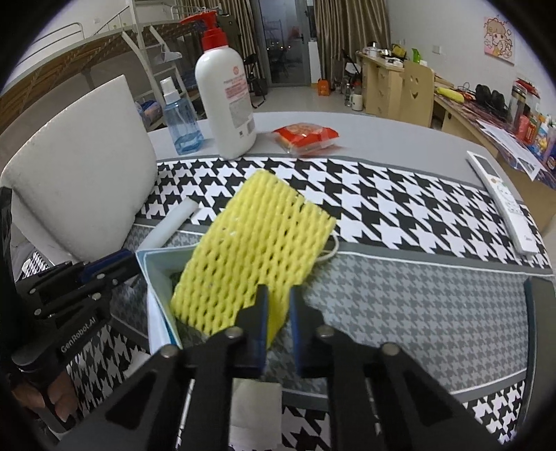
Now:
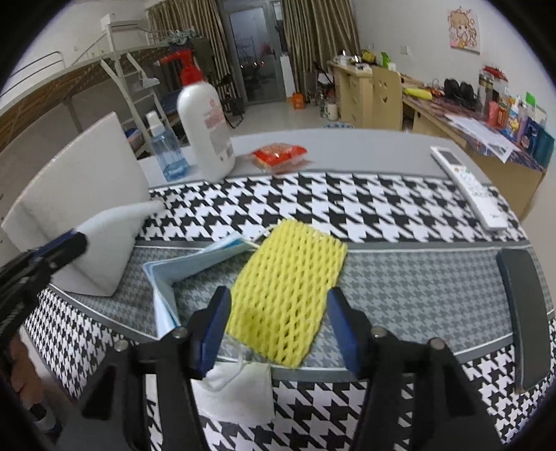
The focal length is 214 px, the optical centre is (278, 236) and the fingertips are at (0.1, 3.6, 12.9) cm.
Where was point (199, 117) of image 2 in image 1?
[219, 84]
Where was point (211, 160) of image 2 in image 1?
[229, 133]
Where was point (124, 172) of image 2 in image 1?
[129, 141]
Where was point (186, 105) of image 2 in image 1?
[205, 70]
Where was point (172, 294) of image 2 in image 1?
[167, 287]
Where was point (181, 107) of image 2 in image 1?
[200, 71]
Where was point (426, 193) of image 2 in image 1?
[463, 201]
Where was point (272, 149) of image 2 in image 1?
[299, 128]
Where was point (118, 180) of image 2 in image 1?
[121, 150]
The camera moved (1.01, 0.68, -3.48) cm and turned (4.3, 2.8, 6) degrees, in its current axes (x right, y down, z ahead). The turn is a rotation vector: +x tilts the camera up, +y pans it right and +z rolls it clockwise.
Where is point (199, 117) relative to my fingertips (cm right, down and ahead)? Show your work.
Same point in image 1: (219, 84)
Lens distortion: too large to triangulate
Depth by eye ≈ 22.4 cm
Right of the camera ≈ -10.0 cm
Down from the camera ≈ -14.9 cm
From the fingertips = (right, down, depth) - fingertips = (-10.0, -14.9, 22.4) - (0.1, 3.6, 12.9) = (-10.1, -18.5, 9.5) cm
Between the fingers? no
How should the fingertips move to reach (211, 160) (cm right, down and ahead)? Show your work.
Same point in image 1: (229, 133)
Lens distortion: too large to triangulate
Depth by eye ≈ 27.2 cm
Right of the camera ≈ -9.3 cm
Down from the camera ≈ -10.6 cm
From the fingertips = (right, down, depth) - fingertips = (-9.3, -10.6, 27.2) - (0.1, 3.6, 12.9) = (-9.4, -14.2, 14.3) cm
Between the fingers? no
